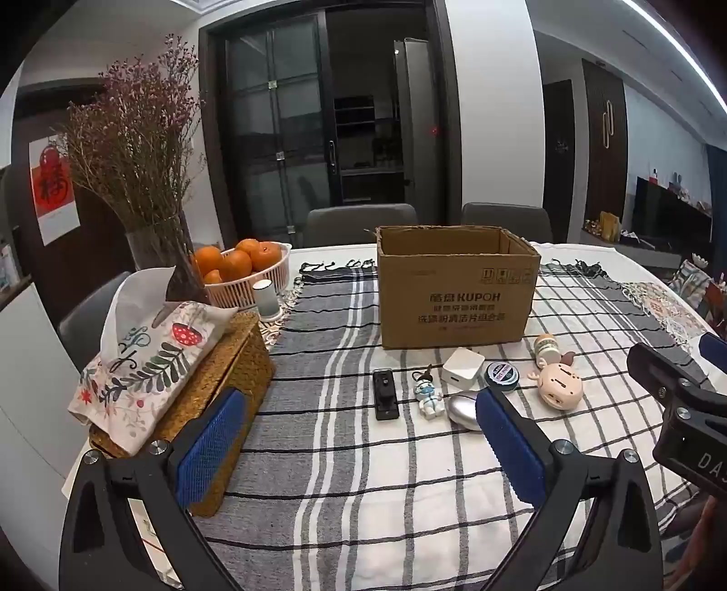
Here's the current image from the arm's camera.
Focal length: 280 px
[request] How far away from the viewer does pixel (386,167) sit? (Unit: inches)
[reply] It's about 105.8 inches away.
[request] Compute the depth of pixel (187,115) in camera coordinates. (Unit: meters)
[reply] 0.318 meters or so.
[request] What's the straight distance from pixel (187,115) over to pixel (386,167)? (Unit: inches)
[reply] About 106.4 inches apart.
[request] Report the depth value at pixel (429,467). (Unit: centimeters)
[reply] Looks like 25.2 centimeters.
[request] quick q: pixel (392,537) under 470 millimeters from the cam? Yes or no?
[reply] Yes
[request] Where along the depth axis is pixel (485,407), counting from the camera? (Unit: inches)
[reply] It's about 4.0 inches away.
